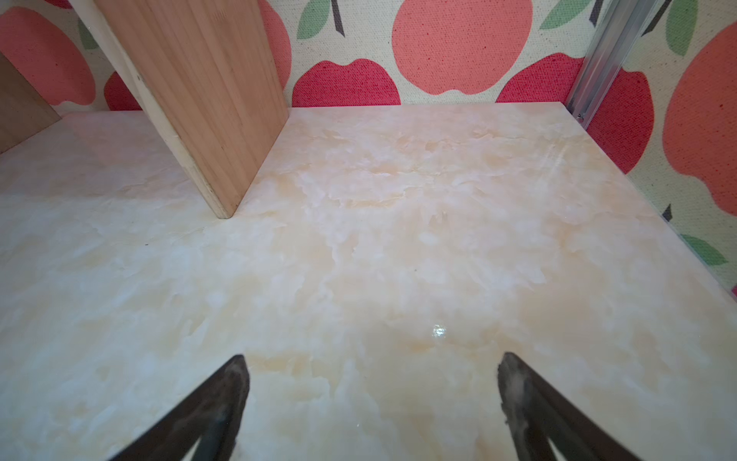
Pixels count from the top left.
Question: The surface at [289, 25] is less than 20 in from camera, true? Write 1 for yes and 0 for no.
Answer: 1

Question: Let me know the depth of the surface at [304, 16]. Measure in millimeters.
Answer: The depth is 357 mm.

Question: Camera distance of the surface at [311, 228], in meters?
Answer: 0.239 m or so.

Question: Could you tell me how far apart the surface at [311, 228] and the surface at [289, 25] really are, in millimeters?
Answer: Roughly 299 mm.

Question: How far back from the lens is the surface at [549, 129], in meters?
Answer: Approximately 0.327 m.

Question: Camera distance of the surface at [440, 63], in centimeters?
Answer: The camera is 38.6 cm from the surface at [440, 63].

